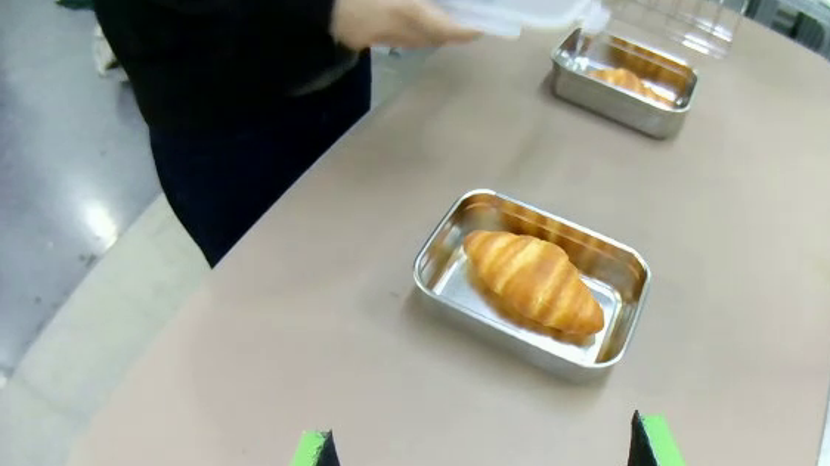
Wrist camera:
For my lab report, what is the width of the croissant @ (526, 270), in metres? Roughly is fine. About 0.07 m.
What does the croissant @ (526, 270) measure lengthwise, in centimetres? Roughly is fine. About 13 cm.
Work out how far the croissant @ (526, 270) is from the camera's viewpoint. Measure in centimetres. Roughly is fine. About 46 cm.
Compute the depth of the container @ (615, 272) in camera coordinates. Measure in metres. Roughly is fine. About 0.48 m.
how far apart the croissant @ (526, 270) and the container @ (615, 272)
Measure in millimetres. About 87 mm.
